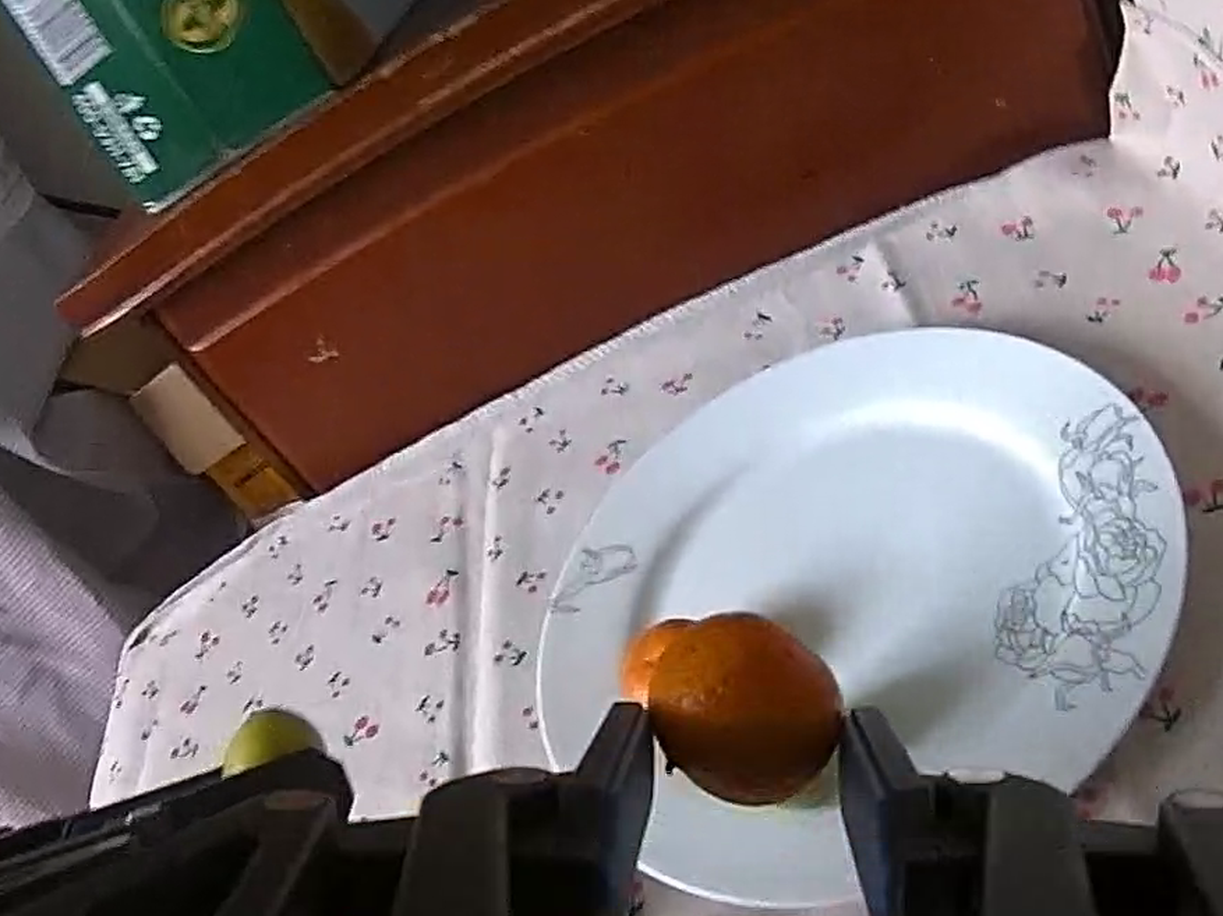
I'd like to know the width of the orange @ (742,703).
roughly 0.027 metres
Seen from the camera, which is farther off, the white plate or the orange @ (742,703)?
the white plate
